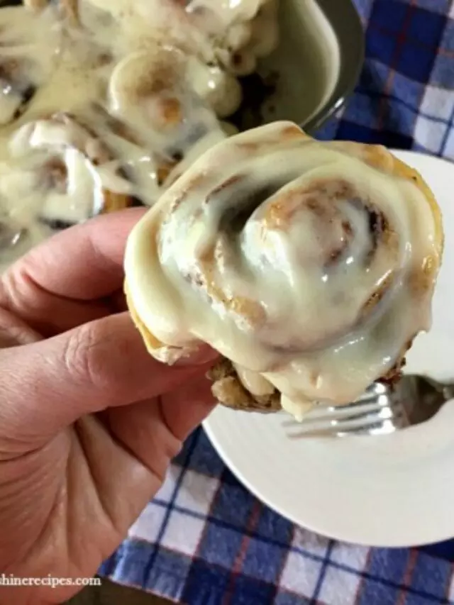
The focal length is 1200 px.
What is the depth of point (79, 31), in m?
0.387
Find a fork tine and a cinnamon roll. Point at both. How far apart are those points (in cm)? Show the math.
Fork tine: pixel (340, 413), depth ≈ 41.7 cm
Cinnamon roll: pixel (289, 267), depth ≈ 26.2 cm
Difference in the image plane ≈ 5.3 cm
Depth difference = 41.7 - 26.2 = 15.5 cm
Total distance = √(difference in the image plane² + depth difference²) = √(5.3² + 15.5²) = 16.4 cm
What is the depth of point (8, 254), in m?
0.389
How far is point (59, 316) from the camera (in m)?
0.387
